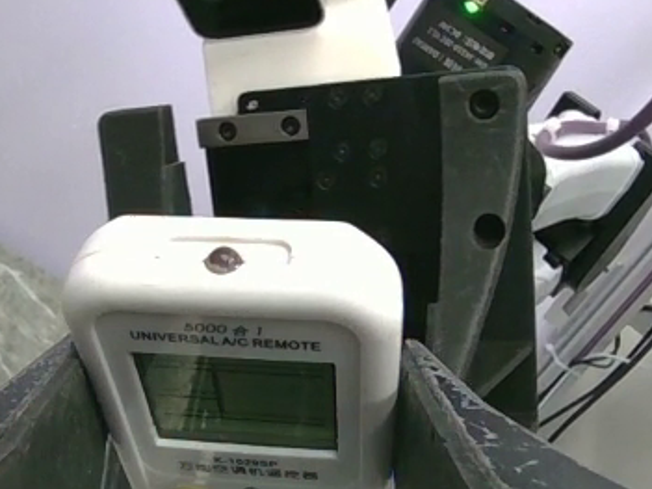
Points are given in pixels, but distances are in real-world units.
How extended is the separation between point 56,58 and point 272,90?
572 mm

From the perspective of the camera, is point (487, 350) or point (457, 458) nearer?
point (457, 458)

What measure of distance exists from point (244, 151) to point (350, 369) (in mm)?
137

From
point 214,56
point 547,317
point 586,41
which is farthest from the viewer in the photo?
point 547,317

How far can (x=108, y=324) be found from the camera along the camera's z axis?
0.111 metres

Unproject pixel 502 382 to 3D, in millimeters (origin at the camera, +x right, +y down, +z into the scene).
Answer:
(48, 37, 219)

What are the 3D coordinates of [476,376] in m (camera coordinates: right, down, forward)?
(0.038, 0.034, 0.206)

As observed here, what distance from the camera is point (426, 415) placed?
0.111 m

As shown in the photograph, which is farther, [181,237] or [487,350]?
[487,350]

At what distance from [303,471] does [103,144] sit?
0.133m

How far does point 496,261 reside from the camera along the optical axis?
7.76 inches

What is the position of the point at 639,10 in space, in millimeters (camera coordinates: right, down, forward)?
(290, -217, 757)

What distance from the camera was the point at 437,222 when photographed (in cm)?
22.4

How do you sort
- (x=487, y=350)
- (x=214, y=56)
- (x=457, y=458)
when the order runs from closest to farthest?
(x=457, y=458)
(x=487, y=350)
(x=214, y=56)

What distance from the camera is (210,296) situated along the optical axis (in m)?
0.106

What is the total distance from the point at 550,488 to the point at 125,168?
0.173m

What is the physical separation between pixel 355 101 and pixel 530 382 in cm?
9.2

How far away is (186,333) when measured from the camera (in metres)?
0.111

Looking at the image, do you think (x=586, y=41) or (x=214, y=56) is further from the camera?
(x=586, y=41)

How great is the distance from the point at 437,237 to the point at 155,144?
0.084 m

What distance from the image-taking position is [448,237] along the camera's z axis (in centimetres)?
20.0

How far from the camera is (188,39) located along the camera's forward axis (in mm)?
736

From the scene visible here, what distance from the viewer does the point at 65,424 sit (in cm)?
11.1
